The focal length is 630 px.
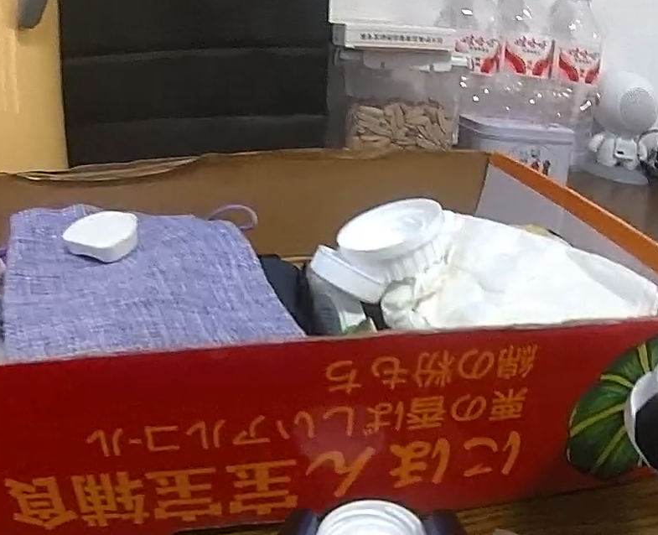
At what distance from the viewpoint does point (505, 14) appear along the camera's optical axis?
639 millimetres

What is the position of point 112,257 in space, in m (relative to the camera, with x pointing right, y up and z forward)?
(-0.082, 0.006, 0.228)

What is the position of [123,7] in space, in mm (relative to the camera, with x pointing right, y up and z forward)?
(-182, 235, 503)

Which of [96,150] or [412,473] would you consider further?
[96,150]

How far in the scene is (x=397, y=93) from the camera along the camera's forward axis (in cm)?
55.3

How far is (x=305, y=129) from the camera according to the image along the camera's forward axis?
559mm

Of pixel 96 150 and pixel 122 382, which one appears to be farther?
pixel 96 150

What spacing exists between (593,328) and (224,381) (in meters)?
0.10

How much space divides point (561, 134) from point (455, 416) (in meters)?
0.49

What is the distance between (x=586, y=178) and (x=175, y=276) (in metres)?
0.59

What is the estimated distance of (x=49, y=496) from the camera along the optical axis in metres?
0.16

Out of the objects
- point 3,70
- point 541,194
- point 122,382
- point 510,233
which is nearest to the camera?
point 122,382

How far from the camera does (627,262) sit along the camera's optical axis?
0.813ft

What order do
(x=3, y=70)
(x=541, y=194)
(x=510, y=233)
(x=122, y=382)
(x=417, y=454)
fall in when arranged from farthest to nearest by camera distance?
(x=3, y=70), (x=541, y=194), (x=510, y=233), (x=417, y=454), (x=122, y=382)

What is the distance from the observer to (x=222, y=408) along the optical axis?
0.505ft

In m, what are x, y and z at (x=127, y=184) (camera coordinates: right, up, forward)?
(-0.117, 0.051, 0.352)

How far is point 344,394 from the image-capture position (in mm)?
159

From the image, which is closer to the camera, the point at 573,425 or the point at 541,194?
the point at 573,425

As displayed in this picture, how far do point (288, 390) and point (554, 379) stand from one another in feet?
0.25

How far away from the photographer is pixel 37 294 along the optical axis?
0.636 feet

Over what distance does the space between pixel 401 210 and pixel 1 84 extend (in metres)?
0.30

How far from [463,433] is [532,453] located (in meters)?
0.03

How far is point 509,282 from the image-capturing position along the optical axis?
0.22 meters
